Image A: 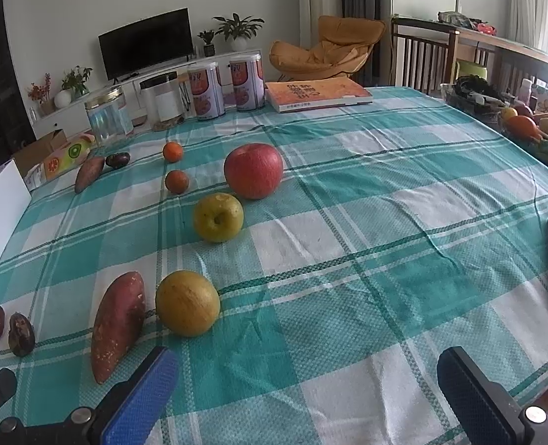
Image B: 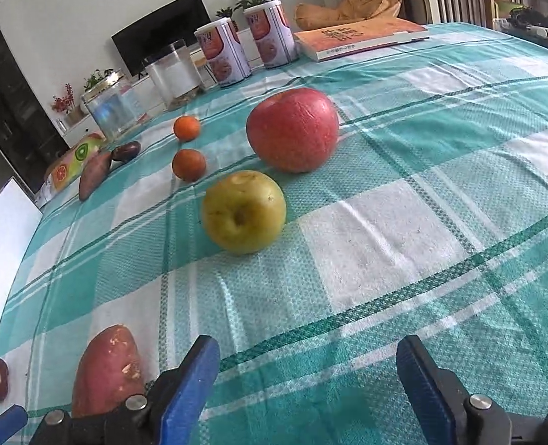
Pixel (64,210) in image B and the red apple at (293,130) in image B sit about 40.5 cm from each other.
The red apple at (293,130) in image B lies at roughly 19.7 cm from the camera.
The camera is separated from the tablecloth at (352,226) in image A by 30.0 cm.
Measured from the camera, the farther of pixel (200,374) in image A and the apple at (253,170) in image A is the apple at (253,170) in image A.
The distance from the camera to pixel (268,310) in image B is 15.2 cm.
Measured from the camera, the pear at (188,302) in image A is 20.2 cm away.
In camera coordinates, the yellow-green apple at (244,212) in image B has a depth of 16.3 cm.
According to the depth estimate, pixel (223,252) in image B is 19.6 cm from the camera.
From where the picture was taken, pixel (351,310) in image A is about 22.3 cm away.
